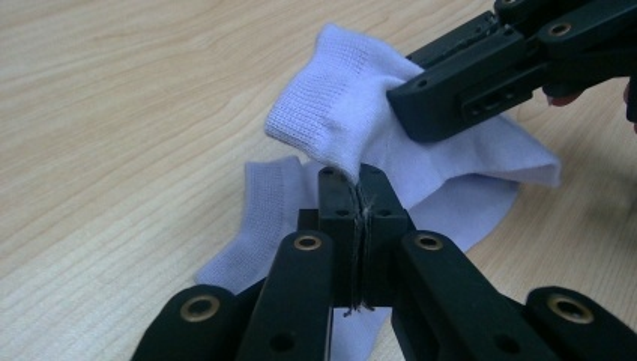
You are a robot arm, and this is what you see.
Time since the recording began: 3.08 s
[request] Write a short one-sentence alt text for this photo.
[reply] Black grippers handle pale lilac socks on a light tabletop.
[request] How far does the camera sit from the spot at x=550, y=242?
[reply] approx. 17.0 centimetres
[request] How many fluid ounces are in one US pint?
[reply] There are 16 US fluid ounces in one US pint.
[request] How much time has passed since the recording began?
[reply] 3.08 s have passed since the recording began.
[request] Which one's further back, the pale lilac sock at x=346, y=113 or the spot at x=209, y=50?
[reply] the spot at x=209, y=50
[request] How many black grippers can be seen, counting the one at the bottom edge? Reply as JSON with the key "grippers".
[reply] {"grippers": 2}
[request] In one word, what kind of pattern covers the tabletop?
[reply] Woodgrain
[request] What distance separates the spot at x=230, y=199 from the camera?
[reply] approx. 16.0 centimetres
